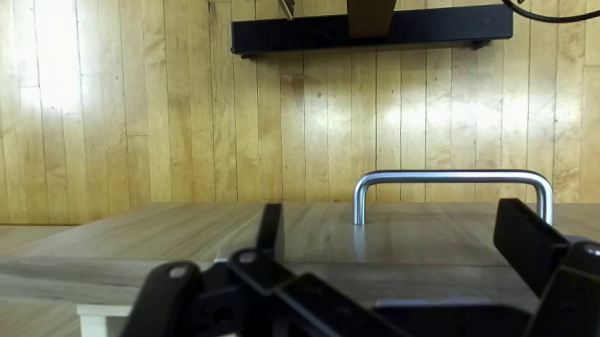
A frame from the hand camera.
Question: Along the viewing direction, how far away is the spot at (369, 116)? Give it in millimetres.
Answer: 941

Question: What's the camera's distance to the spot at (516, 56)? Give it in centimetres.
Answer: 87.7

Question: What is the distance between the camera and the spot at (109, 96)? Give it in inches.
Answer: 41.3

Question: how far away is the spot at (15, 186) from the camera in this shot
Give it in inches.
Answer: 43.6

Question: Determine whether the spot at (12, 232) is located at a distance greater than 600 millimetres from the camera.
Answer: yes

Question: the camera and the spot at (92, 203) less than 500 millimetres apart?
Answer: no

